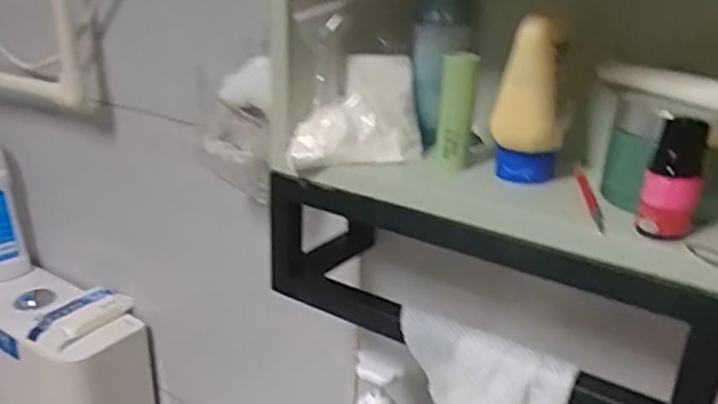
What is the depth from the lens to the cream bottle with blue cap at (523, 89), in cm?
39.0
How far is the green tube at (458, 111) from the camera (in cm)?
42.4
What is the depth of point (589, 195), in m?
0.388
